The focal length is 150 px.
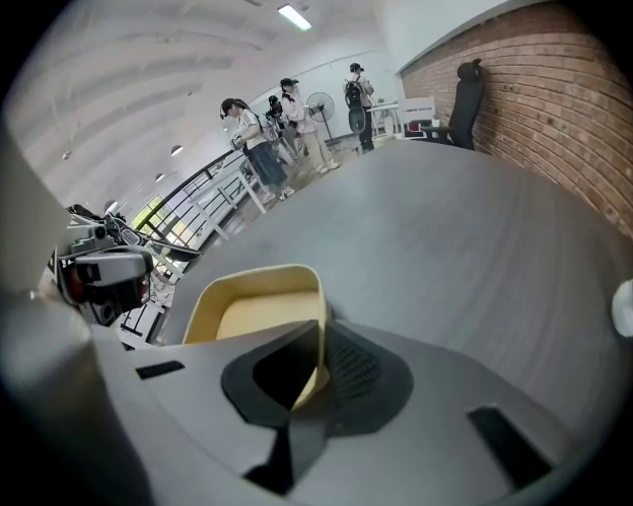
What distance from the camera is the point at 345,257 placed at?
0.19 metres

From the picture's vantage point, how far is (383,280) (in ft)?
0.49

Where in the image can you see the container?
[251, 321]

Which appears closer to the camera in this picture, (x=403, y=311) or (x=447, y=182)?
(x=403, y=311)

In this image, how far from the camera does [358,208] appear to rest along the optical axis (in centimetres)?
23.7

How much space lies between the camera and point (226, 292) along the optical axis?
0.570 feet

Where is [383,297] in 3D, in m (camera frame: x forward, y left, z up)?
(0.138, -0.065, -0.044)

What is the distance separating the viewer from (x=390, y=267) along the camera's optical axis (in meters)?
0.15

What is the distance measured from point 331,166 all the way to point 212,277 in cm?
271.7

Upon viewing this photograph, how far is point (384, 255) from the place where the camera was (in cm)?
16.7

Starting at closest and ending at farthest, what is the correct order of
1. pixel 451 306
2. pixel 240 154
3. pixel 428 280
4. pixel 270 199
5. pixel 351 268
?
1. pixel 451 306
2. pixel 428 280
3. pixel 351 268
4. pixel 270 199
5. pixel 240 154

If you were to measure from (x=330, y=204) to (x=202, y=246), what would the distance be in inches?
112.32

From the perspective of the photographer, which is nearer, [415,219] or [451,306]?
[451,306]

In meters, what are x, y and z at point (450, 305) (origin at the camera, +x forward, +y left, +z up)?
(0.106, -0.119, -0.049)

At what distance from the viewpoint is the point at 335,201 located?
0.905 ft

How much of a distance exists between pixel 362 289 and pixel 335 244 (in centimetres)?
7.6

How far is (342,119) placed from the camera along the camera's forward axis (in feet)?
10.02

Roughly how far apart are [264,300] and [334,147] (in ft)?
13.60
